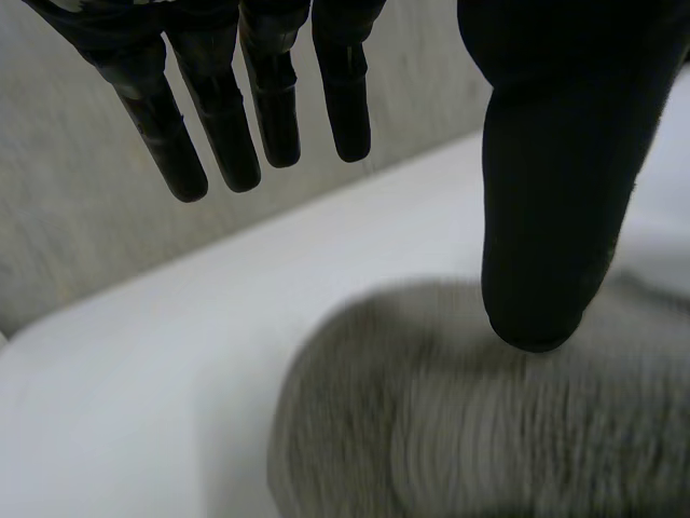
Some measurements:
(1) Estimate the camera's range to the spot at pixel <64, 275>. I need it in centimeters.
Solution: 57.0
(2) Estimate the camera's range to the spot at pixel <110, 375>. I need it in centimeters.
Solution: 41.0
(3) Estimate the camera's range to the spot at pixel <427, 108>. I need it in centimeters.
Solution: 68.5
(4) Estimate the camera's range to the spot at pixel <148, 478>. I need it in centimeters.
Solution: 28.6
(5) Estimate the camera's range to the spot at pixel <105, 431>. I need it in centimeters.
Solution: 34.0
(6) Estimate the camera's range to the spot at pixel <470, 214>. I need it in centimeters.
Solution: 49.5
